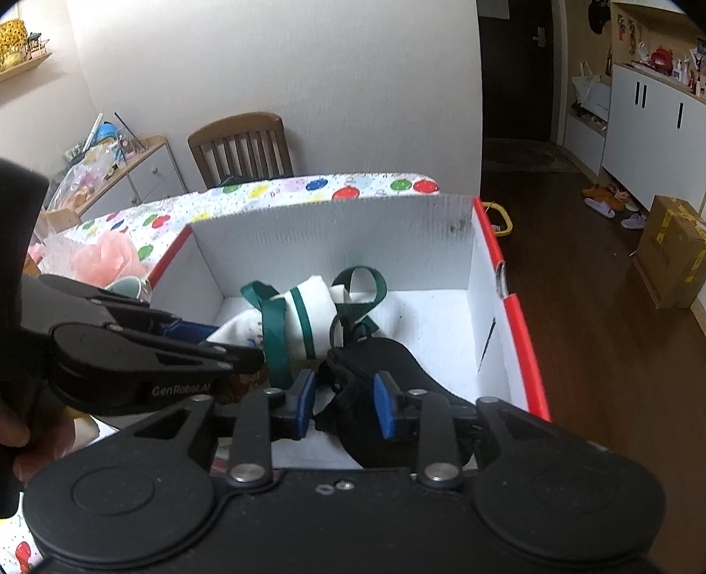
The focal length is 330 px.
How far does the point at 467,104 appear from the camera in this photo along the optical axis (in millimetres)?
948

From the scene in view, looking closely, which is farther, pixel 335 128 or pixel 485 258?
pixel 335 128

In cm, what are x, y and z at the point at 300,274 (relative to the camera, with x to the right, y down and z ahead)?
(-4.6, -2.6, 32.0)

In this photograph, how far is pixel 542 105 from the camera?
1978 millimetres

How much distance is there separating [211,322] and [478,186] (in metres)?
1.187

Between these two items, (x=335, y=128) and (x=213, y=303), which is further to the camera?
(x=335, y=128)

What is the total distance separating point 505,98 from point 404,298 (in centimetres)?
261.0

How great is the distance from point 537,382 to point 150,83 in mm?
1479

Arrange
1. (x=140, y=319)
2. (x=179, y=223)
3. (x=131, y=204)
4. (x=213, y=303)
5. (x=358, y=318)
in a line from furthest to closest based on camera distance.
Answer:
(x=131, y=204)
(x=179, y=223)
(x=213, y=303)
(x=358, y=318)
(x=140, y=319)

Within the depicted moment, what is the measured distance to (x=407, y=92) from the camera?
947mm

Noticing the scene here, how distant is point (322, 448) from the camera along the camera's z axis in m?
0.222

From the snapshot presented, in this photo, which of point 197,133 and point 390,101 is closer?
point 390,101

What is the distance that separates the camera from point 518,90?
6.355 ft

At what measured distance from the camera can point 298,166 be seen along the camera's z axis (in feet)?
3.908

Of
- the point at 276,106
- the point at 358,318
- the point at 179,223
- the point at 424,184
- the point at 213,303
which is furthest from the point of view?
the point at 276,106

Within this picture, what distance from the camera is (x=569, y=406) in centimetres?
83.5

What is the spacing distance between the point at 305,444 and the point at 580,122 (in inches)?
107.31

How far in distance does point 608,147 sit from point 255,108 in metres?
2.118

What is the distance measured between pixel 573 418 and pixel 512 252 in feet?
2.679

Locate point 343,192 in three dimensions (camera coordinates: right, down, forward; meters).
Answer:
(-0.006, -0.168, 0.487)

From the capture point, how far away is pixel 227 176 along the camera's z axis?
47.79 inches

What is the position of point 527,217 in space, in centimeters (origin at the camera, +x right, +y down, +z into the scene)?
(96.8, -45.2, 153.6)

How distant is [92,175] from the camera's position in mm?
785
